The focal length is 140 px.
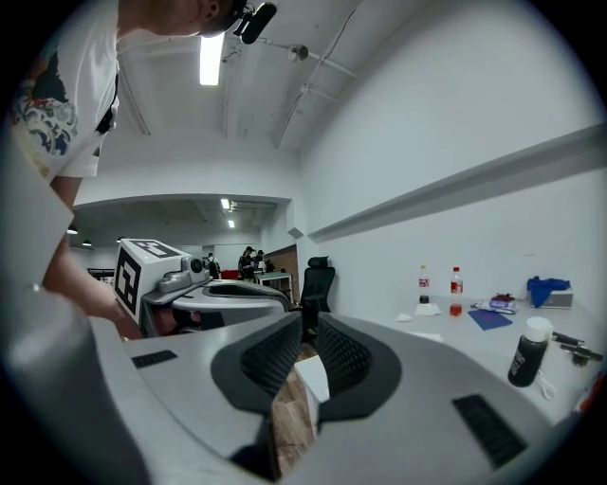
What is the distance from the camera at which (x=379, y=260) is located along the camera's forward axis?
46.40 inches

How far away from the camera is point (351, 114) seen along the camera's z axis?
112.2 cm

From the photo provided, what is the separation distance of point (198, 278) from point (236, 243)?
5.761 m

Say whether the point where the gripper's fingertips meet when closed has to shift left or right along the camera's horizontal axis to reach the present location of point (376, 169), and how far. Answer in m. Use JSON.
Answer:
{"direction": "right", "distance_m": 0.571}

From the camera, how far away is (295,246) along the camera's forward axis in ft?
10.056

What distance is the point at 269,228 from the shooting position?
187.40 inches

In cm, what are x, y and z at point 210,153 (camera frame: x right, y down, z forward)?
(-146.1, -140.1, 175.9)

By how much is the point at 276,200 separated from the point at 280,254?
212.7 centimetres

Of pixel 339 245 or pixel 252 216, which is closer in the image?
pixel 339 245

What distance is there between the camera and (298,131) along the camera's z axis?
6.215 feet

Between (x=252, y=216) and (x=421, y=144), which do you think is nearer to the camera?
(x=421, y=144)

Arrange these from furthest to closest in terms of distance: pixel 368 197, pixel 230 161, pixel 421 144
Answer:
pixel 230 161 → pixel 368 197 → pixel 421 144

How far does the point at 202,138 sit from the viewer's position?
5.552 feet

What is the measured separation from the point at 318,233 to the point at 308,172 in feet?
3.050

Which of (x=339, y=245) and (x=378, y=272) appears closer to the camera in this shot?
(x=378, y=272)

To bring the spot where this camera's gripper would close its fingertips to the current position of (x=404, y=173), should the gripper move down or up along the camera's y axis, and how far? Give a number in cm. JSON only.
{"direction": "up", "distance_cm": 52.7}

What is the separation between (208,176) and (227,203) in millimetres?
2036

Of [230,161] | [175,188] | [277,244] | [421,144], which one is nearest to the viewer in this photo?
[421,144]

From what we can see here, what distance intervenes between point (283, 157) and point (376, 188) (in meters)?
1.887

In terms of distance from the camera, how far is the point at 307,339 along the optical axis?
1.585 metres

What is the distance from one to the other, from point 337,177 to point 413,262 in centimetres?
110.4

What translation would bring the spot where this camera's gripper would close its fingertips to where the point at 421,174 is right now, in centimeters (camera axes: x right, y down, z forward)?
(72.1, -48.2, 58.0)

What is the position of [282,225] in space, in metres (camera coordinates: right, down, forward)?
(-0.569, -0.467, 3.528)

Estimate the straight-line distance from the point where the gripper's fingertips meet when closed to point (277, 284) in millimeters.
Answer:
4334

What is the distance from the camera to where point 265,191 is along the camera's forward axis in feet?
6.885

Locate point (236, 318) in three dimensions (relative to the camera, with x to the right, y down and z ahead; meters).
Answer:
(-0.061, 0.066, 0.113)

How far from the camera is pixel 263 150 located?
6.938 ft
